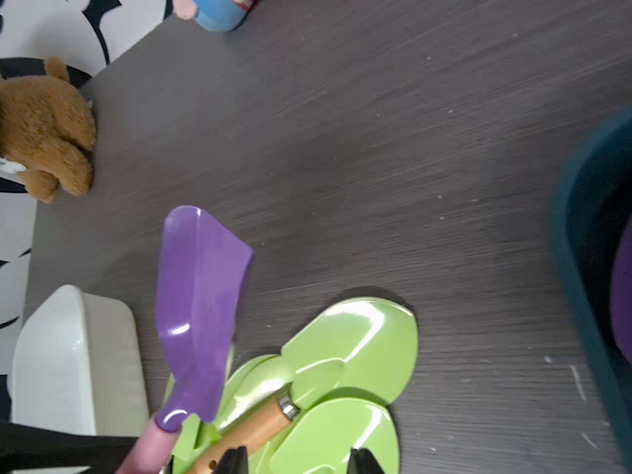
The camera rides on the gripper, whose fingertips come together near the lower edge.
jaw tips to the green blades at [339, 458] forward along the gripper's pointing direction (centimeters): 9
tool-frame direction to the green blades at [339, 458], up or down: down
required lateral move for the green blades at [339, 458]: right
